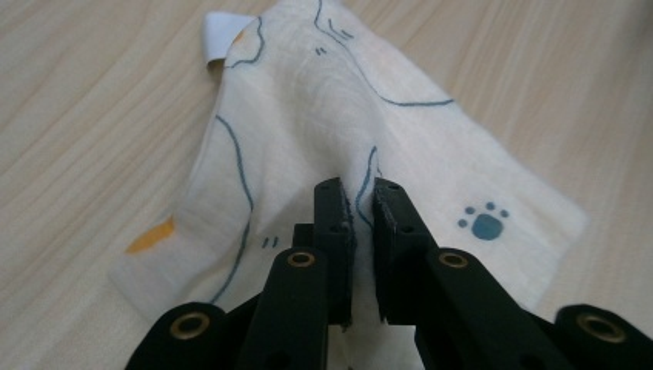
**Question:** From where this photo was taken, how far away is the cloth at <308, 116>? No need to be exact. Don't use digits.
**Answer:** ten centimetres

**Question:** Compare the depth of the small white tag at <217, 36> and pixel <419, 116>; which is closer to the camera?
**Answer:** pixel <419, 116>

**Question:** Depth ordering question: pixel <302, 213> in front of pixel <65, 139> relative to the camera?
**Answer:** yes

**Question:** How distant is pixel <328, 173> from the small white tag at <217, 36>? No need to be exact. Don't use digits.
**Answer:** ten centimetres

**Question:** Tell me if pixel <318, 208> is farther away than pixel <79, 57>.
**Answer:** no

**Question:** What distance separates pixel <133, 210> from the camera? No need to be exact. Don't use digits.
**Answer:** thirteen centimetres

